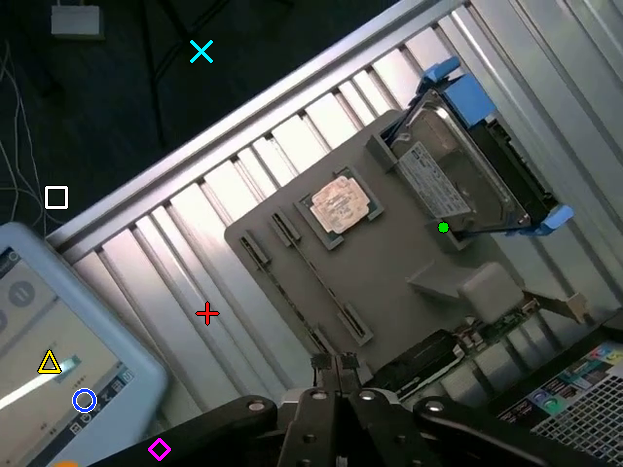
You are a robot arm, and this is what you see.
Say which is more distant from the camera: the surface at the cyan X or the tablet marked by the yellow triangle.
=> The surface at the cyan X.
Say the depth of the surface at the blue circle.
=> 13.2 inches.
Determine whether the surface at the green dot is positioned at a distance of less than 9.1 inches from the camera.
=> No.
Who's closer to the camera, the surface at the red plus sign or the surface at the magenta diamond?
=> The surface at the magenta diamond.
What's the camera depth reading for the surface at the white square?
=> 48.2 inches.
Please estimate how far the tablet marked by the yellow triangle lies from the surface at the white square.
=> 42.8 inches.
